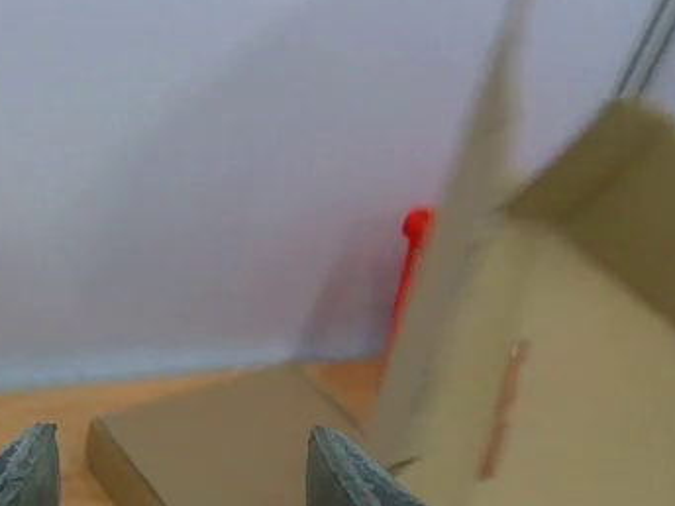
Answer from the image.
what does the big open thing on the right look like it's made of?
brown cardboard

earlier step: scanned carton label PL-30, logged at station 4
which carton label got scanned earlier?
The carton label scanned earlier was PL-30.

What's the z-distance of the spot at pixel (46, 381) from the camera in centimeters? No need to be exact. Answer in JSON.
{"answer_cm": 91}

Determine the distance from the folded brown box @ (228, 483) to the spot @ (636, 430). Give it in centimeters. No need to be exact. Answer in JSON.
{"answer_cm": 51}

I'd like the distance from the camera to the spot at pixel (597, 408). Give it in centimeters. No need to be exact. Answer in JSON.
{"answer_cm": 33}

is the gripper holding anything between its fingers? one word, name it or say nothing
nothing

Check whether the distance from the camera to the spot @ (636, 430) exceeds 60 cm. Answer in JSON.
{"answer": false}

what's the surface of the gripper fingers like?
dark grey, speckled and rough

